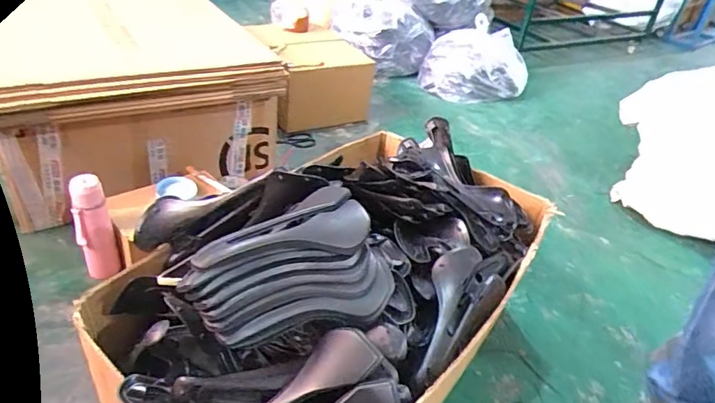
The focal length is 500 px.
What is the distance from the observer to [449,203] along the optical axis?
3.090 feet

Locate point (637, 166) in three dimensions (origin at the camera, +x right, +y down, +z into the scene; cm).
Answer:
(90.8, -11.2, 162.3)

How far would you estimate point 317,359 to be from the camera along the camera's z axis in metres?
0.593

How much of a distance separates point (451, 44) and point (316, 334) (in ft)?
5.625

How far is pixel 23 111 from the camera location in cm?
104.0

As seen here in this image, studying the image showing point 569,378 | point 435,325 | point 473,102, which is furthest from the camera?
point 473,102

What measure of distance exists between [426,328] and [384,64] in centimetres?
167.3

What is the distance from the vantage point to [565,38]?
8.259 feet

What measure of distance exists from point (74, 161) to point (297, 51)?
91.0 cm

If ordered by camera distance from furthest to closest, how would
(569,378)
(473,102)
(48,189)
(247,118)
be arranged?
(473,102) > (247,118) > (48,189) > (569,378)

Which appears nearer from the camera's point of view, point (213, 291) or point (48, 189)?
point (213, 291)

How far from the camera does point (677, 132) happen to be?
155.2 cm

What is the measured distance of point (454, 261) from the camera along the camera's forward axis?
0.815 metres

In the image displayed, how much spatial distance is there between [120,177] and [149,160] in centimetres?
13.7

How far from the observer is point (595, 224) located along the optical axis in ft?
5.081

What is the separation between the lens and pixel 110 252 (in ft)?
3.634

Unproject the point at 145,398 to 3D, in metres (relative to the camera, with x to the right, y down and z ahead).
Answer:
(-0.244, 0.227, 0.577)

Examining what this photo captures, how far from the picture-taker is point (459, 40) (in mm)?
2108

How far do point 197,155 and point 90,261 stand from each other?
41.8cm

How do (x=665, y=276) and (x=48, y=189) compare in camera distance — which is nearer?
(x=48, y=189)

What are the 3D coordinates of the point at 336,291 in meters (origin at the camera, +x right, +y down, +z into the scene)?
(-0.026, 0.110, 0.612)

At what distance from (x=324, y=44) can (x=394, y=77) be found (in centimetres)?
49.5

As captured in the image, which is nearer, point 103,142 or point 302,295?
point 302,295
